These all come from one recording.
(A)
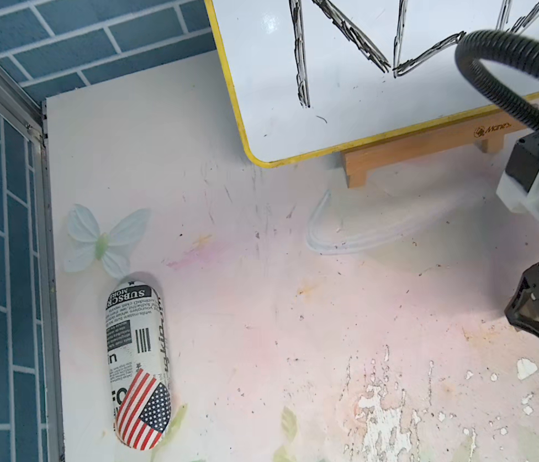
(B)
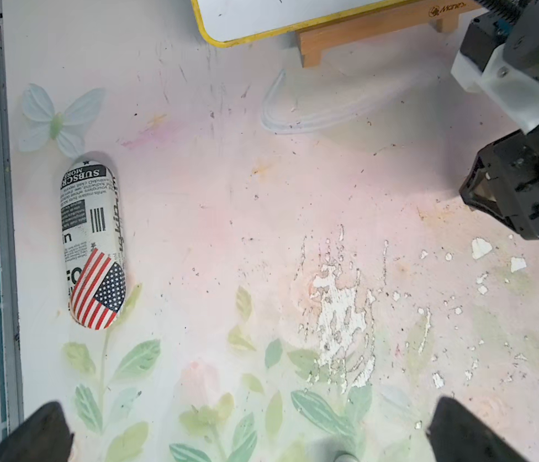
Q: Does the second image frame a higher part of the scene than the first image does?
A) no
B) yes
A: A
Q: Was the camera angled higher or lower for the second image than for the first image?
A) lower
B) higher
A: A
